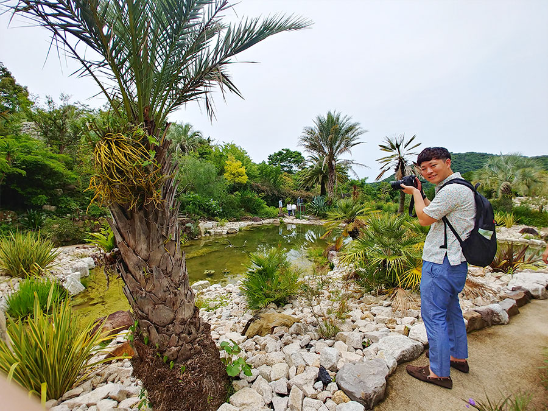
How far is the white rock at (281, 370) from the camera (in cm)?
218.0
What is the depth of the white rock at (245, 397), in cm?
187.7
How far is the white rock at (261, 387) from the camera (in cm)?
200.4
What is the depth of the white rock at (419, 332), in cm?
250.8
